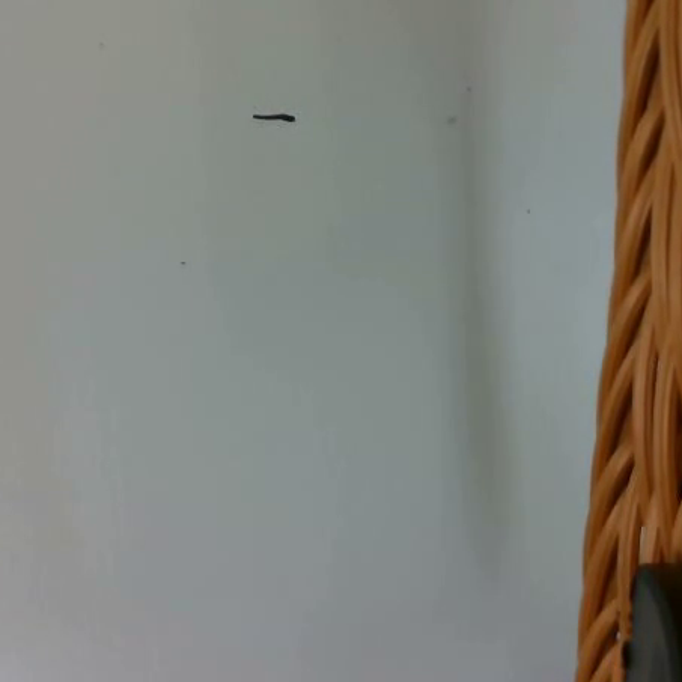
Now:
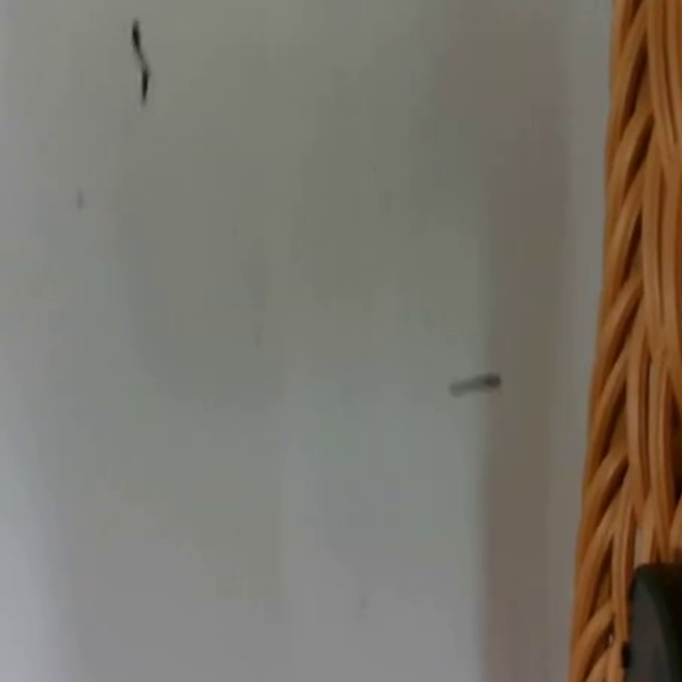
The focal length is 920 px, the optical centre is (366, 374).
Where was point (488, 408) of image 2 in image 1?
[287, 142]
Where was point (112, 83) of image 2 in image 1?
out of view
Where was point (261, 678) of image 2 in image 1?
[107, 309]
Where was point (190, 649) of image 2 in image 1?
[53, 275]
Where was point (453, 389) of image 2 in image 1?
[260, 121]
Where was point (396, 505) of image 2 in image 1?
[214, 201]
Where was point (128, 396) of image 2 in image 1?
[13, 76]
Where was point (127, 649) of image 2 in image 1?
[5, 263]
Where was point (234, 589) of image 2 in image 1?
[87, 237]
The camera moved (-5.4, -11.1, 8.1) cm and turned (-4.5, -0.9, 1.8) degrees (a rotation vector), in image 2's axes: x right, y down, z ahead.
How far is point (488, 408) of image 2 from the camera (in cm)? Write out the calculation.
In image 1: (287, 142)
Lens distortion: small
Corrected for the turn = (287, 142) rotated by (4.5, 0.9, -1.8) degrees = (291, 66)
Parallax in y = 66 - 408 = -342 px
Pixels from centre = 66 - 374 = -308 px
Depth = (focal length × move down - pixels from centre × move ahead) / parallax = (920 × (-11.1) - (-308) × 8.1) / (-342) = (-10212 - (-2494.8)) / (-342) = -7717.2 / (-342) = 22.6 cm
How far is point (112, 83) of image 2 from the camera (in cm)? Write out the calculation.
In image 1: out of view, so can't triangulate
Depth by eye ≈ 17.7 cm
